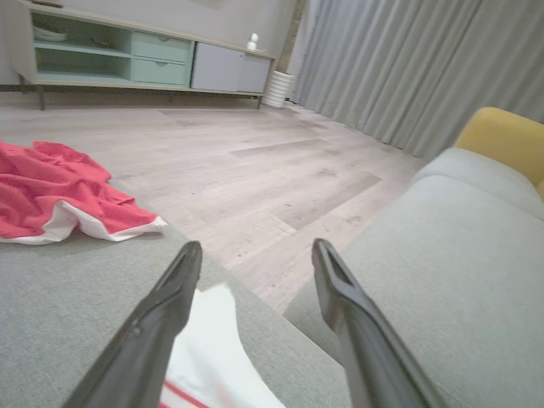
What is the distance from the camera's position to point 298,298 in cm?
46.5

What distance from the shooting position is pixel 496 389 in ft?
1.070

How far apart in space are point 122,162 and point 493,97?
125.23 inches

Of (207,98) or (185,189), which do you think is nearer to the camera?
(185,189)

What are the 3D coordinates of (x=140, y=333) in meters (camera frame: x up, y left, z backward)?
(-0.032, 0.033, -0.065)

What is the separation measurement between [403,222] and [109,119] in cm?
168.4

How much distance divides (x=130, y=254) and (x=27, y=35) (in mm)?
1654

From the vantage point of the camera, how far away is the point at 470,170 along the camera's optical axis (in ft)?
4.594

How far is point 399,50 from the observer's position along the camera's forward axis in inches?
120.84

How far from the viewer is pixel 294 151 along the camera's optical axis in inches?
81.60

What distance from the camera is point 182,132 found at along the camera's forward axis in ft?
5.789

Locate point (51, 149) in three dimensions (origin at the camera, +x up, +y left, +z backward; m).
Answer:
(0.082, 0.325, -0.392)

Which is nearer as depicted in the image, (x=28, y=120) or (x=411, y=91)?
(x=28, y=120)

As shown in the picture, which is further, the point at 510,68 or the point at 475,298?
the point at 510,68

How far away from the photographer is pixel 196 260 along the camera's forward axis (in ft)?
0.327

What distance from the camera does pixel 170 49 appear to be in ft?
6.169

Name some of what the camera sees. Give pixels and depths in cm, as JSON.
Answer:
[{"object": "low cabinet", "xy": [117, 56], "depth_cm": 166.8}, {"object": "grey seat", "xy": [456, 272], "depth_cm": 50.3}]

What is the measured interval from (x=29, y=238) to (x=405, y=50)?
3.584m
